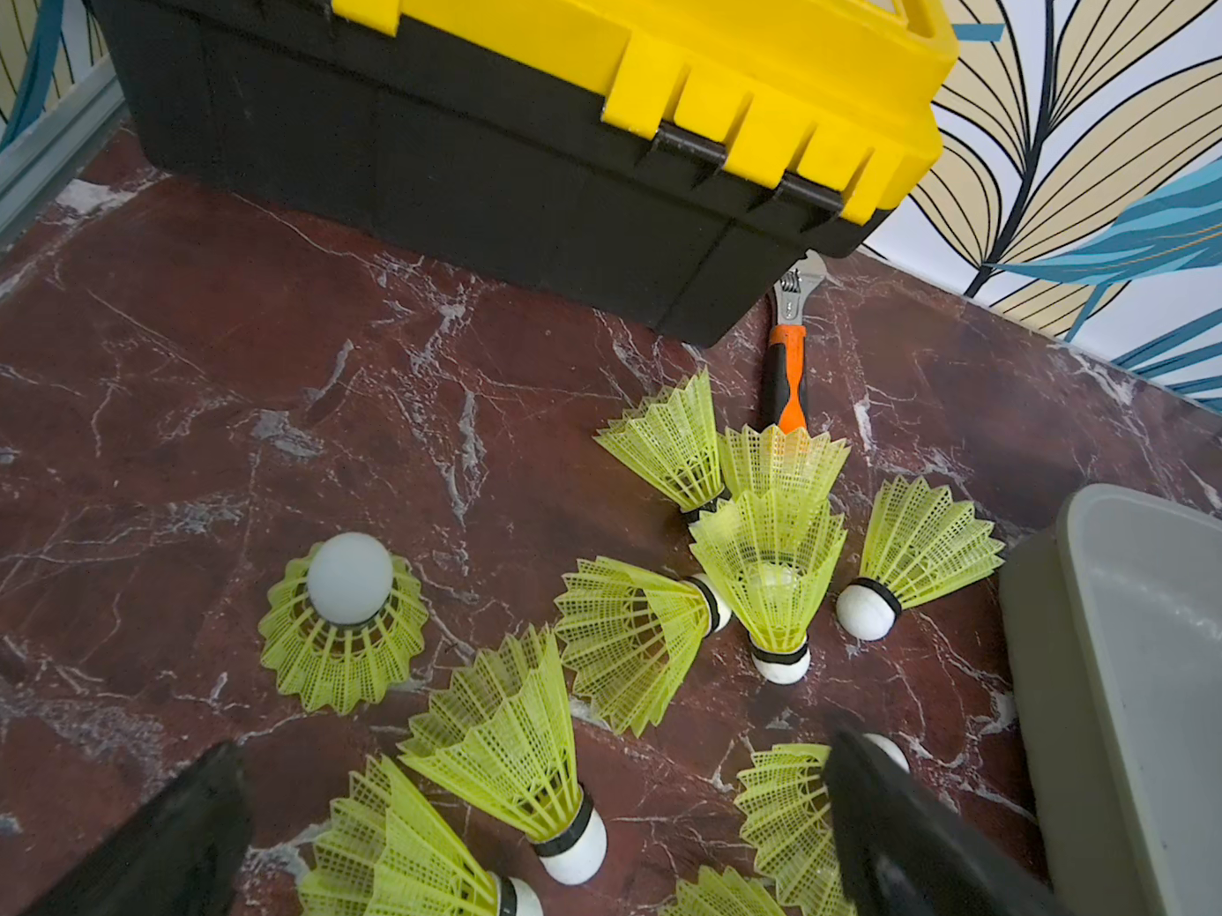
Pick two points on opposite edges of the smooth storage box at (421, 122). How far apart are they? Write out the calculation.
Real size ≈ 35.0 cm
Edges: (135, 122), (934, 122)
Apparent size = 934 - 135 = 799 px
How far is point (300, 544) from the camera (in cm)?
24.9
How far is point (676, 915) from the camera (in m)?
0.227
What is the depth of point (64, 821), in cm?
19.0
